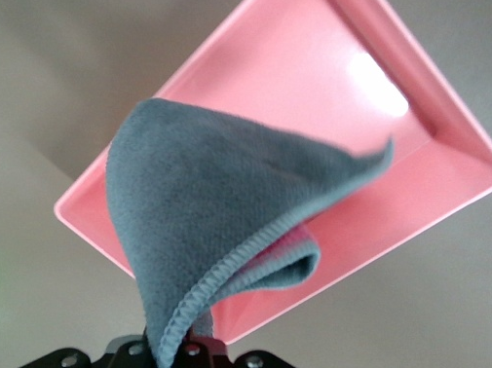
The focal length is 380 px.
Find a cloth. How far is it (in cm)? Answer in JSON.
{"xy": [208, 212], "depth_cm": 13.2}
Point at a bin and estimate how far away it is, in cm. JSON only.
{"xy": [343, 77], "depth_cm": 36.9}
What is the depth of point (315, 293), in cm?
36.8
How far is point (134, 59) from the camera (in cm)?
38.5
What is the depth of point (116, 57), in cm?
38.6
